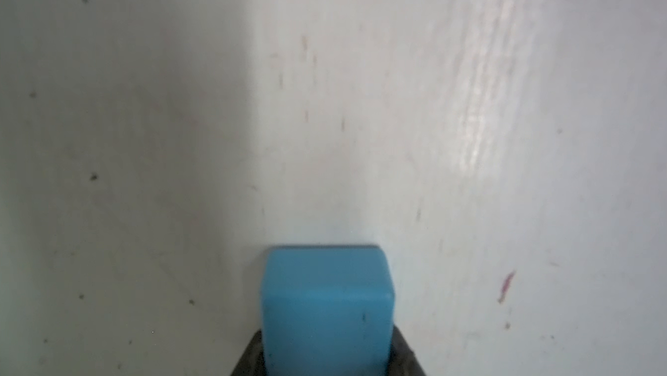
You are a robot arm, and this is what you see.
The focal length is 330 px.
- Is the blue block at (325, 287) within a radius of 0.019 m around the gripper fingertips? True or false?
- False.
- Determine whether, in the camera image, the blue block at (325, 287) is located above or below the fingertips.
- Above.
